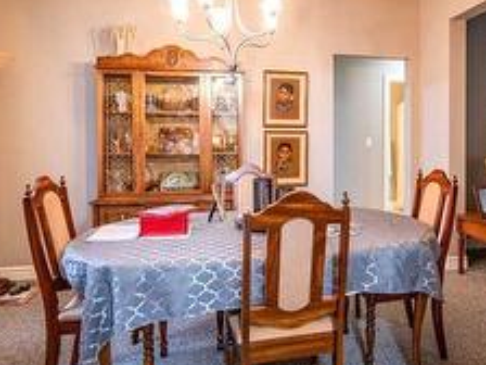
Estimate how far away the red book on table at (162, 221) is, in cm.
202.1
